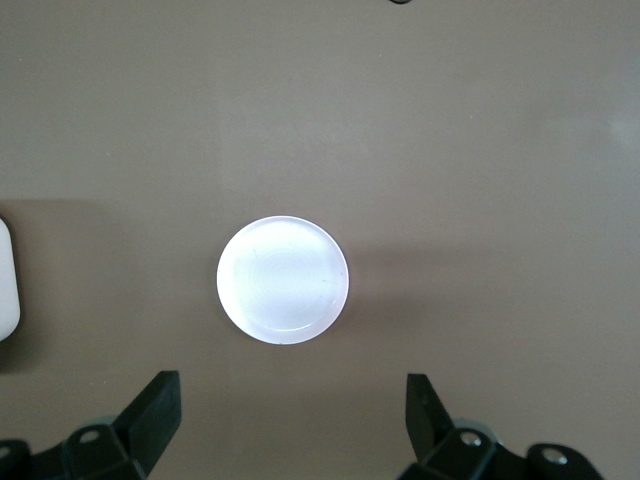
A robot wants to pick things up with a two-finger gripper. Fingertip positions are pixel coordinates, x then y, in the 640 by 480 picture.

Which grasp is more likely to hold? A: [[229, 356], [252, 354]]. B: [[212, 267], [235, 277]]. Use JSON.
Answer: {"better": "B", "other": "misses"}

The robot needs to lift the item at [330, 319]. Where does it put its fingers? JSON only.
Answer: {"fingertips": [[326, 298], [348, 308]]}

